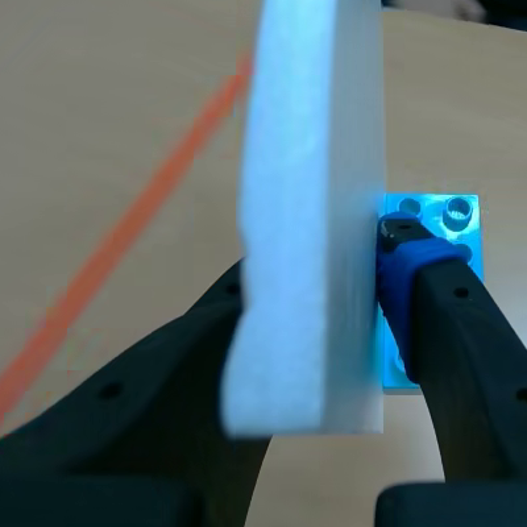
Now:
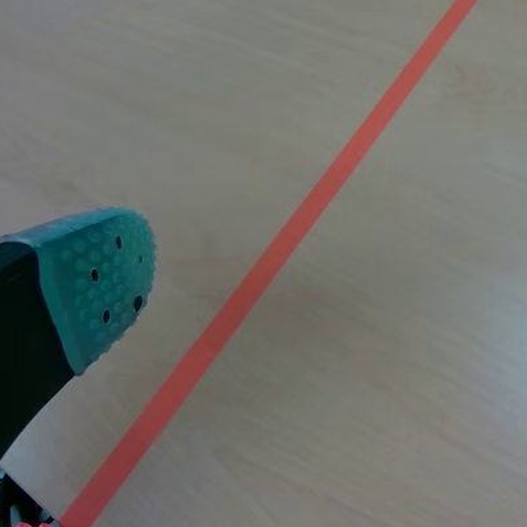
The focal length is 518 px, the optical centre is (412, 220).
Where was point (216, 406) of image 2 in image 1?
out of view
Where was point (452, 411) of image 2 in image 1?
out of view
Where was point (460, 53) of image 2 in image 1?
[197, 181]
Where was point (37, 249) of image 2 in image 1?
out of view
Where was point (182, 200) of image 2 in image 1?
out of view
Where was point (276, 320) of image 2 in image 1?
out of view
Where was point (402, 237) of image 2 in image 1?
hidden
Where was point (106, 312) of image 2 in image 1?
on the gripper
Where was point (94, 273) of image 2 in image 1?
out of view
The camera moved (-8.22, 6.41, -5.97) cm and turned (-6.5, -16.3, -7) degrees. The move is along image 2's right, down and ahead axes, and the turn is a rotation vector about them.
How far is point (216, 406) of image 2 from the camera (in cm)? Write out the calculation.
In image 1: out of view, so can't triangulate
Depth ≈ 32.9 cm
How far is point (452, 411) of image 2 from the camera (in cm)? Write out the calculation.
In image 1: out of view, so can't triangulate
Depth ≈ 30.8 cm
